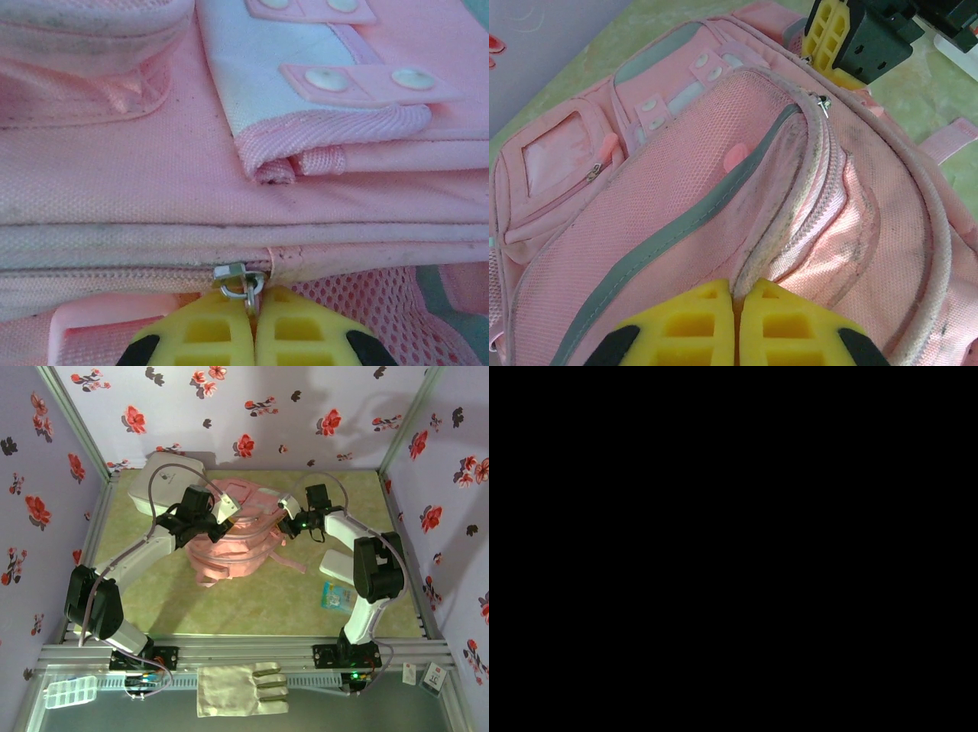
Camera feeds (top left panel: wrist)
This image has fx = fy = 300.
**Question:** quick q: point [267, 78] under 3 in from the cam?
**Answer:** nope

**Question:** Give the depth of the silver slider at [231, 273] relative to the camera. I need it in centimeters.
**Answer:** around 7.2 cm

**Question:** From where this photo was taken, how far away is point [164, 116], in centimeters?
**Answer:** around 8.3 cm

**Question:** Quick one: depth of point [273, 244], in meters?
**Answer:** around 0.073 m

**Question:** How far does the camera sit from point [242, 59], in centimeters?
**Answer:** around 9.7 cm

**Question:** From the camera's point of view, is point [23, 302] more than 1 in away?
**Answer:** yep

